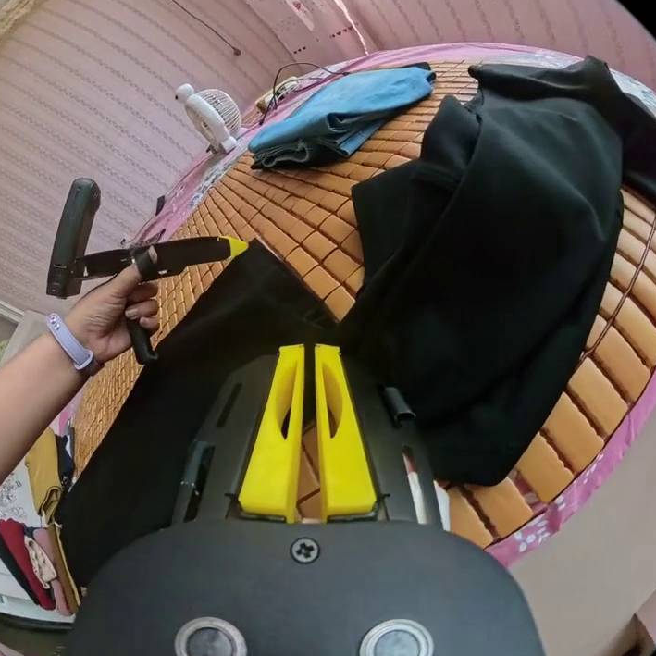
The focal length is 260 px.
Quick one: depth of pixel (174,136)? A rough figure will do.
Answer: ~117 cm
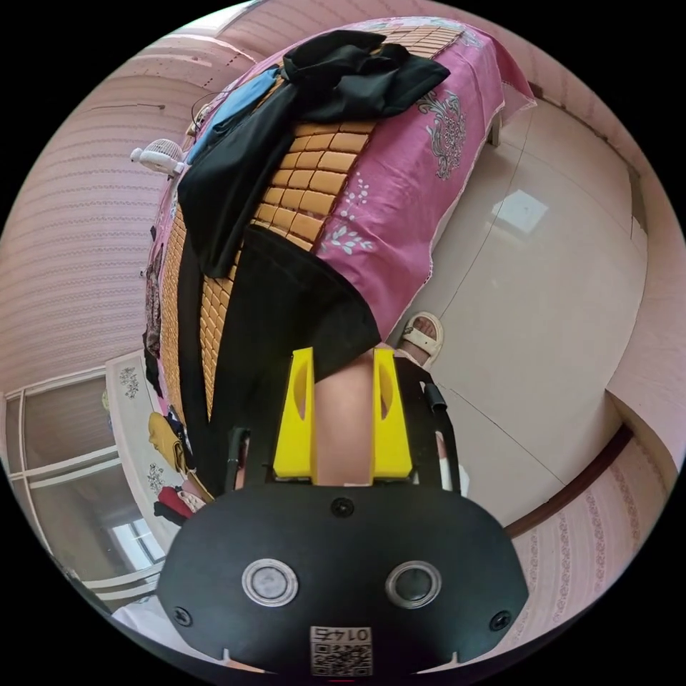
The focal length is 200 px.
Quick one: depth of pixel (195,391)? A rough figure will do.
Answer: ~41 cm
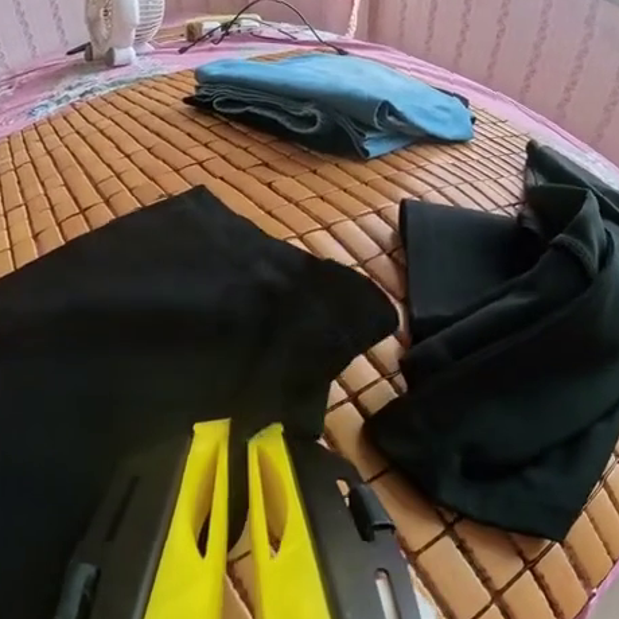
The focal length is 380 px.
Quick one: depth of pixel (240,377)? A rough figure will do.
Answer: ~18 cm
